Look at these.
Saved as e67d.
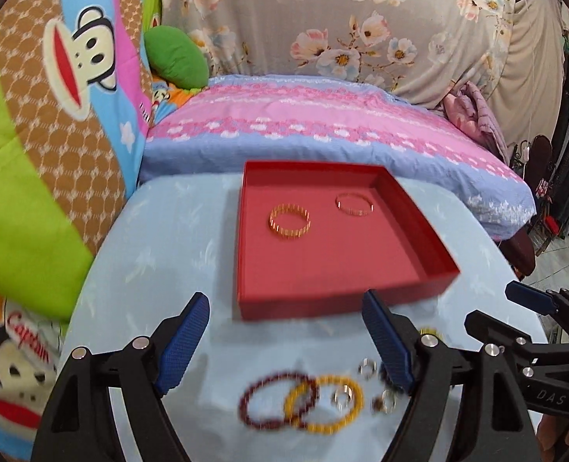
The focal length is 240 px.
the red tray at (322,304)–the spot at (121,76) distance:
531 mm.
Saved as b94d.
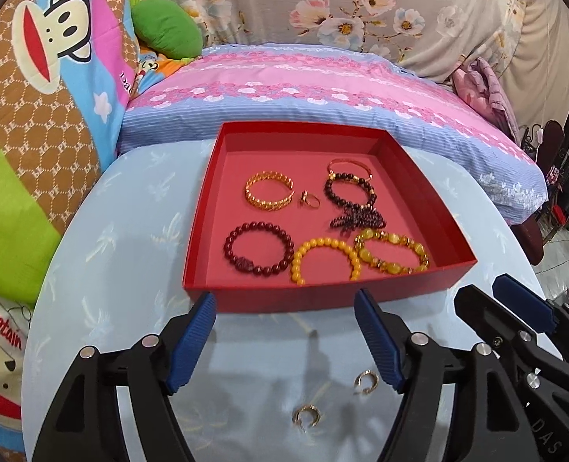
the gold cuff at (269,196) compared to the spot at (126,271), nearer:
The spot at (126,271).
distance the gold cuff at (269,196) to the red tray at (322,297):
144 mm.
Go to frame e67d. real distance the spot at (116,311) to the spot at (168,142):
357 mm.
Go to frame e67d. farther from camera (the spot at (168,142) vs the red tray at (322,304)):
The spot at (168,142).
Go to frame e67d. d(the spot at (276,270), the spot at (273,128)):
359 mm.
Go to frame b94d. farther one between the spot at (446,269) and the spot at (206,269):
The spot at (206,269).
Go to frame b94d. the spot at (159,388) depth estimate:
52 mm.
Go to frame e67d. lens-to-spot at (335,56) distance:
918 mm.
